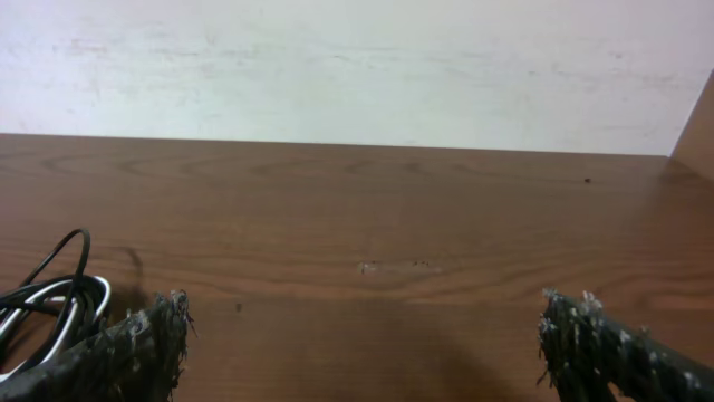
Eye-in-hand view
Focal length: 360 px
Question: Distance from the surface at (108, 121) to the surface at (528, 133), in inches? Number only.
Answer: 27.8

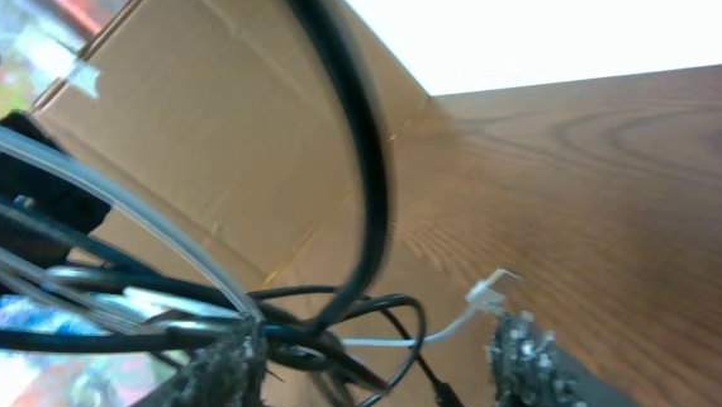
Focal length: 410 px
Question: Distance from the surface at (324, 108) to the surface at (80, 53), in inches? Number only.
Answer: 19.6

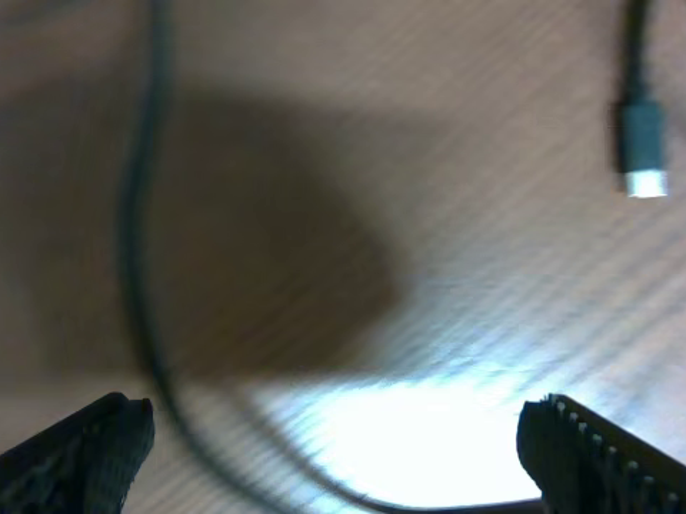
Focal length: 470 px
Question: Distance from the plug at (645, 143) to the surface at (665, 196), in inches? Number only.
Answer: 0.8

